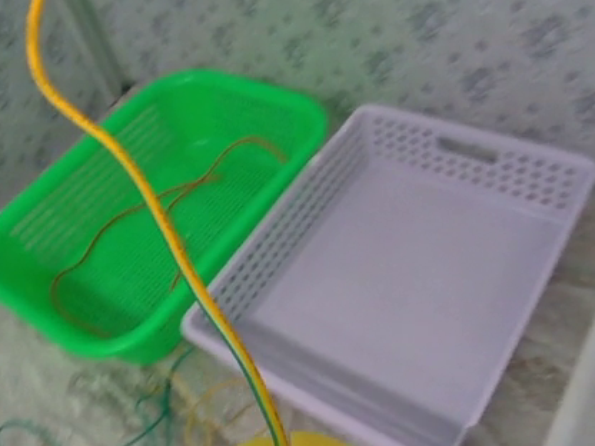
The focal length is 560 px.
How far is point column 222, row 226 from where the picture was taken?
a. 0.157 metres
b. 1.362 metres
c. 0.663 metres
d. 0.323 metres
c
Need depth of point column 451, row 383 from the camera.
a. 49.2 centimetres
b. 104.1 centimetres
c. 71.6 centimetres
a
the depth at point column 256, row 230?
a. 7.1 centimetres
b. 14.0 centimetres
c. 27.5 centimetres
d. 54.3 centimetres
d
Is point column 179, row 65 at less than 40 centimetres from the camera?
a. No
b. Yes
a
